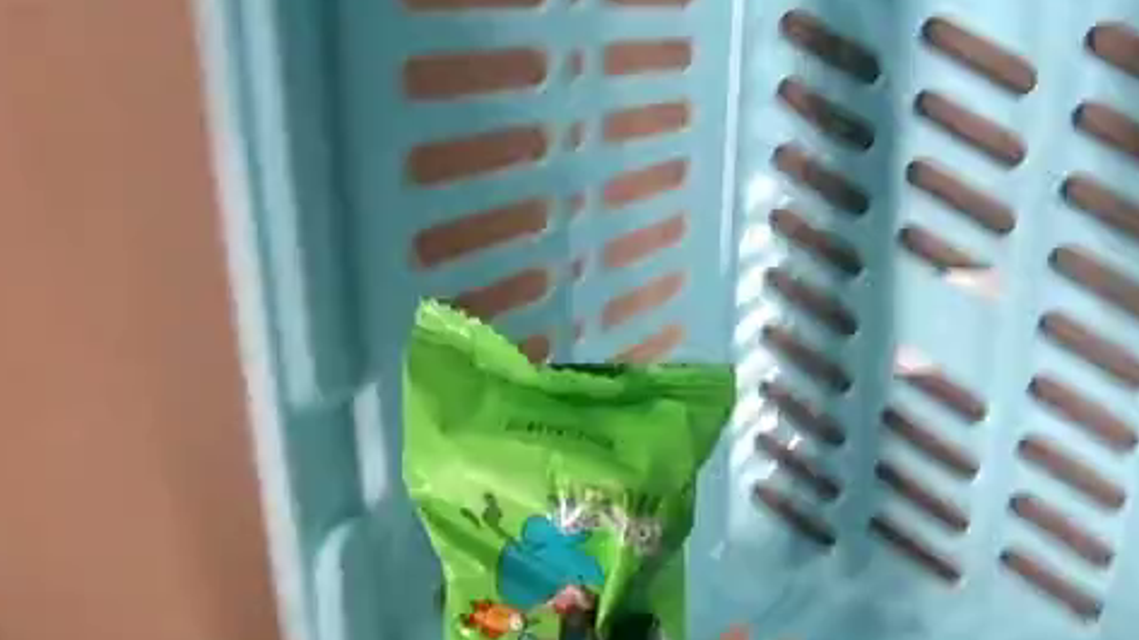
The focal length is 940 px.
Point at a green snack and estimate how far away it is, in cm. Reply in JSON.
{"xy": [547, 470], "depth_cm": 14.5}
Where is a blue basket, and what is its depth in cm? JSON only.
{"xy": [959, 90], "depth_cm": 28.7}
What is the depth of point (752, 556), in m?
0.38
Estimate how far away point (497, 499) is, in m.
0.15
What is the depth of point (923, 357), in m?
0.32
